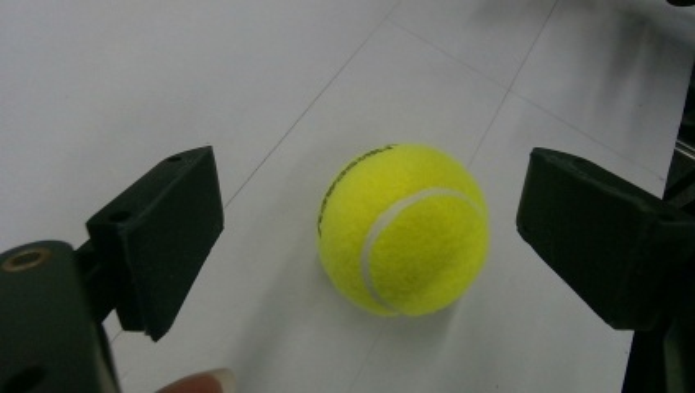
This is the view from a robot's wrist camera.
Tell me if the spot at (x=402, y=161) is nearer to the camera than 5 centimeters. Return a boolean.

False

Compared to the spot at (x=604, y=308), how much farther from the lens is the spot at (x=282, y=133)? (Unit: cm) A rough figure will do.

12 centimeters behind.

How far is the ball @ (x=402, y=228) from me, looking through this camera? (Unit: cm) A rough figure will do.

Around 11 centimeters.

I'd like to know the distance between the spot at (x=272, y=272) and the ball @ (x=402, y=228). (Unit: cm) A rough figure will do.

Approximately 8 centimeters.

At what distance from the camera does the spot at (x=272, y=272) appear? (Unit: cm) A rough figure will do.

Somewhere near 16 centimeters.

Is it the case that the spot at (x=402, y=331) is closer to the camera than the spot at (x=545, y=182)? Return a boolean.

False

